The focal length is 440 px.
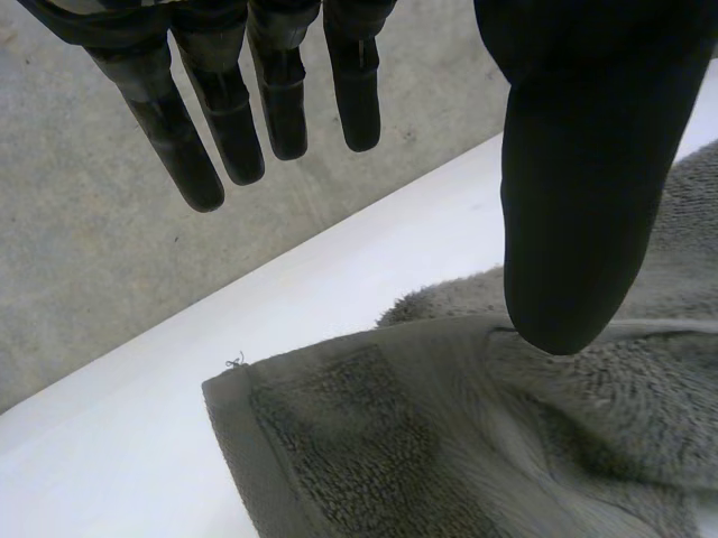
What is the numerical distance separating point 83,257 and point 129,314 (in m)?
0.102

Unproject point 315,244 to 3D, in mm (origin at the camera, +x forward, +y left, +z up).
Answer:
(699, 70, 44)

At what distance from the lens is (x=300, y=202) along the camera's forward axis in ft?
2.339

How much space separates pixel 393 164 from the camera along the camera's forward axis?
2.506 feet

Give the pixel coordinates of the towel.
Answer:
(370, 448)

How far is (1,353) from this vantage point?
595 mm

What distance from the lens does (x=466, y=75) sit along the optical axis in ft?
2.564

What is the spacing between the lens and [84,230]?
23.65 inches

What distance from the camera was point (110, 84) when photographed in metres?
0.575

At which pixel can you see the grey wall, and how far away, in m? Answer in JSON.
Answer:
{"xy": [89, 247], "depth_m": 0.608}

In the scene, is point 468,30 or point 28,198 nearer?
point 28,198

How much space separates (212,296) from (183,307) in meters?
0.048

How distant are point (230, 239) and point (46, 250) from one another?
0.794 ft

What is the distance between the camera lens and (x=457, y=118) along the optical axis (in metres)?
0.794

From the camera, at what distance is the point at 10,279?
0.580 metres

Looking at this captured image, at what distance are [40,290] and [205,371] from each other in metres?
0.286

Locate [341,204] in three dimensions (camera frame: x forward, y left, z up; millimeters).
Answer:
(742, 31, 115)
